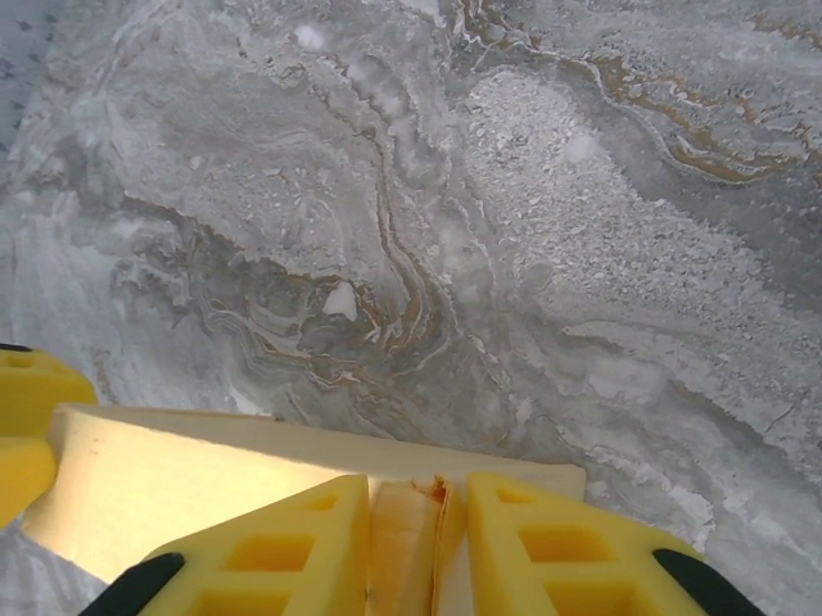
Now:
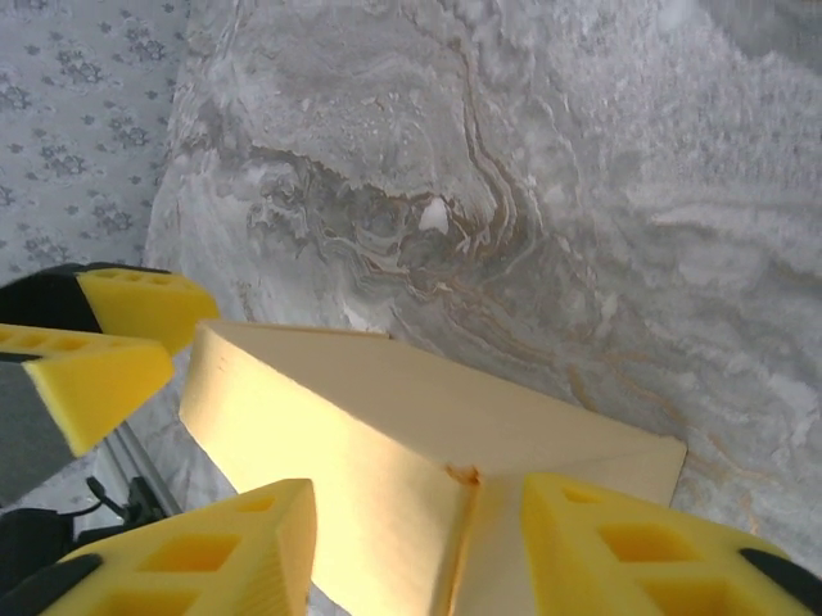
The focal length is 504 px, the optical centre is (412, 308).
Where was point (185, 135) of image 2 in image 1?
[33, 169]
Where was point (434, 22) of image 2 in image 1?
[348, 108]
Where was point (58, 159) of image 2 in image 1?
out of view
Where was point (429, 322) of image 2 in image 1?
[332, 413]
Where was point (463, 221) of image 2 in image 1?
[373, 310]
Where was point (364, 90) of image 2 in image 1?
[266, 160]
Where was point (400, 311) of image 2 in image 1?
[298, 398]
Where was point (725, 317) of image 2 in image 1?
[631, 429]
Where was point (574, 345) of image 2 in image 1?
[489, 448]
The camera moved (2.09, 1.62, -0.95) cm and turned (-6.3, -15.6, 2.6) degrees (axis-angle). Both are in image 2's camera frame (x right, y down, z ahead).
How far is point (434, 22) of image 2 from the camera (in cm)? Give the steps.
Match in image 1: (348, 108)
Lens distortion: small
With the camera's turn undone = (348, 108) rotated by (6.3, 15.6, -2.6) degrees = (476, 41)
Shift in x = 476 − 434 = 42 px
Pixels from centre = 476 − 412 = 64 px
Depth = (focal length × move right − pixels from centre × move ahead) ÷ shift = (504 × 2.09 − 64 × (-0.95)) ÷ 42 = (1053.36 − (-60.8)) ÷ 42 = 1114.16 ÷ 42 = 26.5 cm
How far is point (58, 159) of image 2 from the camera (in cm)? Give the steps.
Match in image 1: out of view, so can't triangulate
Depth ≈ 62.0 cm
